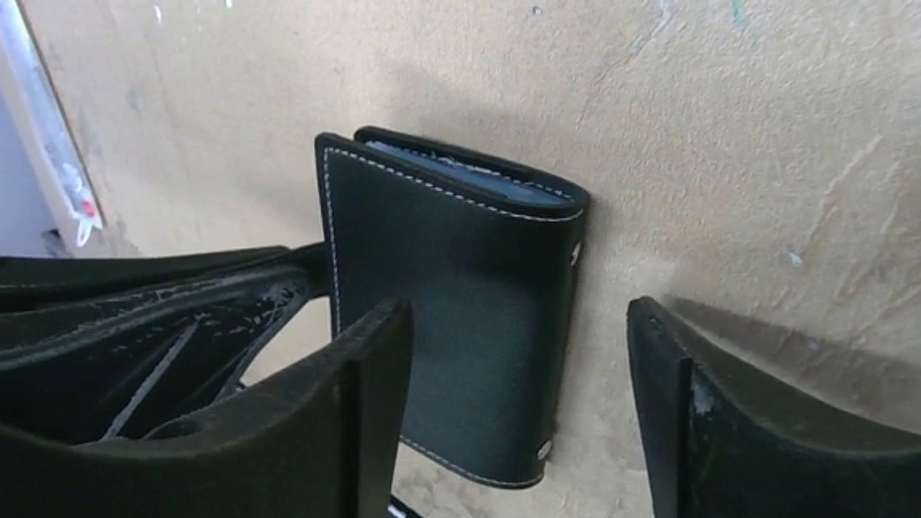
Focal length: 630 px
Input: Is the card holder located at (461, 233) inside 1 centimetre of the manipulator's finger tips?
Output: No
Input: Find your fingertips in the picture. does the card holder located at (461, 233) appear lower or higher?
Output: Higher
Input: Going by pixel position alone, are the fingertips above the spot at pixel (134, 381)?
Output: Yes
